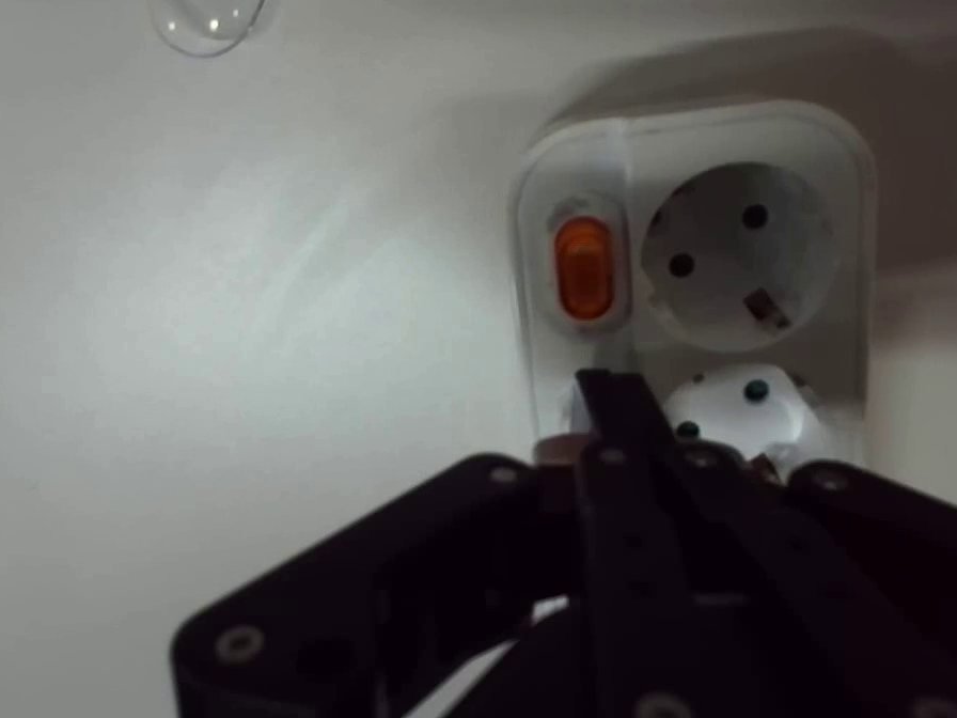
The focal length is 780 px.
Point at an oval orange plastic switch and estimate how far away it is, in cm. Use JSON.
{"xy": [584, 272], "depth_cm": 16.6}
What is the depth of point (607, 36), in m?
0.185
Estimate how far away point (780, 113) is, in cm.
15.5
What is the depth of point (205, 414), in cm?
23.1
